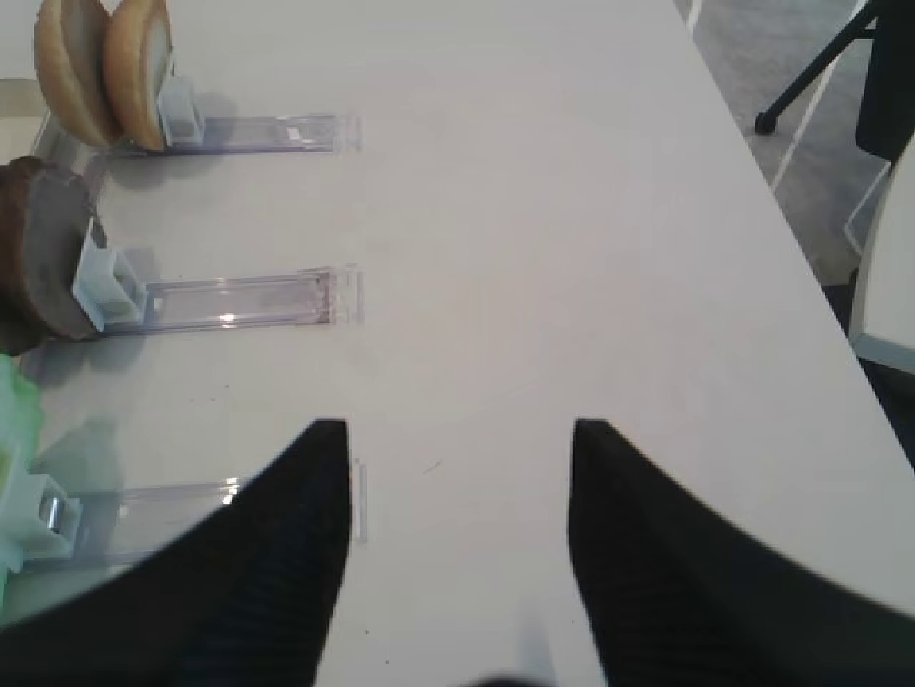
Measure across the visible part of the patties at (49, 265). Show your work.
True size: about 7.2 cm
Opposite edges: (49, 163), (49, 338)
Apparent size = 338 - 163 = 175 px
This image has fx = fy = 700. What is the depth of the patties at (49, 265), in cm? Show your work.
Distance = focal length * true size / apparent size = 700 * 7.2 / 175 = 28.8 cm
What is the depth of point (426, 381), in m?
0.333
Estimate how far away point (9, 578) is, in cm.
26.5
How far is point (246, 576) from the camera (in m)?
0.070
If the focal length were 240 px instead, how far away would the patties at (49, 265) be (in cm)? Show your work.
Distance = focal length * true size / apparent size = 240 * 7.2 / 175 = 9.9 cm
